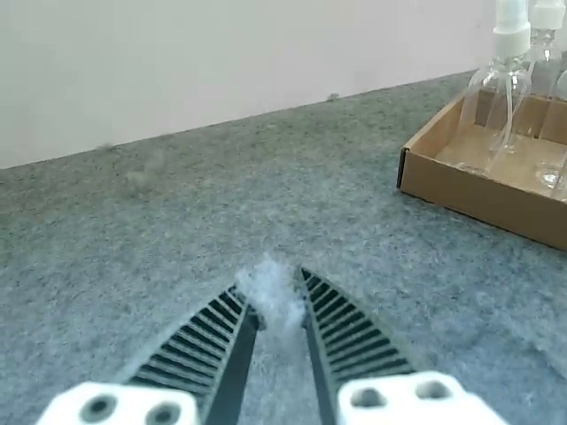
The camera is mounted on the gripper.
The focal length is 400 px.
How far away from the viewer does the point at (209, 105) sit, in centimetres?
43.8 centimetres
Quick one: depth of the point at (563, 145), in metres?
0.362 metres
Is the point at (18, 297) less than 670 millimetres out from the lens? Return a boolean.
true
